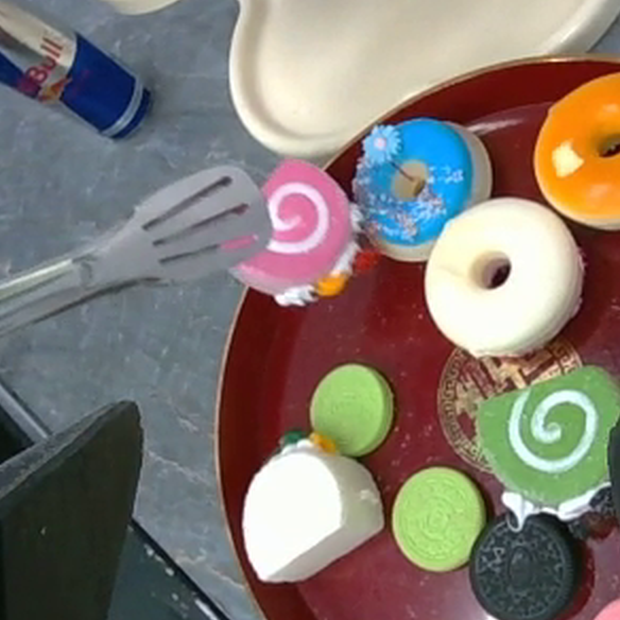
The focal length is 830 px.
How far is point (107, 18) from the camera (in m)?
0.618
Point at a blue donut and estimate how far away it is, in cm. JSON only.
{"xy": [398, 219], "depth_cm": 38.3}
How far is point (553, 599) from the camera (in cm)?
32.2
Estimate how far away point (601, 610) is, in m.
0.325
